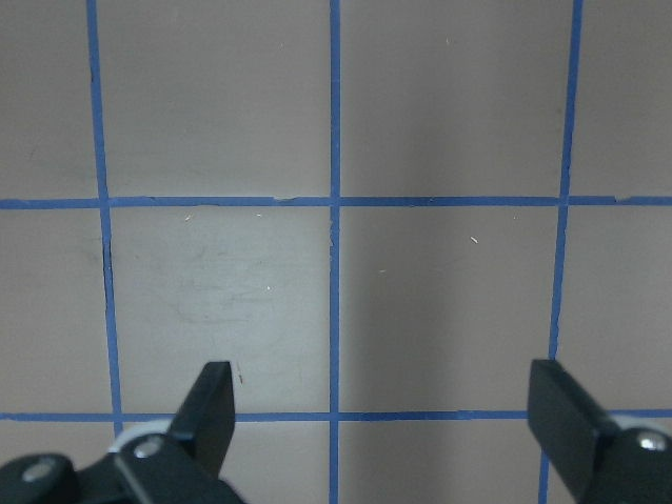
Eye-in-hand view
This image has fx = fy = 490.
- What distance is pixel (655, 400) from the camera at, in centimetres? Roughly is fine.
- I'd say 55 cm.
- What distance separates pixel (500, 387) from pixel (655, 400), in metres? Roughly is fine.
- 0.18 m or so.
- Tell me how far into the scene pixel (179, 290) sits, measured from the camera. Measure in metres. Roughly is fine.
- That's 0.53 m.
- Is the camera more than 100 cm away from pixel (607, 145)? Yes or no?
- No
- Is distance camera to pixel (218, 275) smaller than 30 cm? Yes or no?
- No
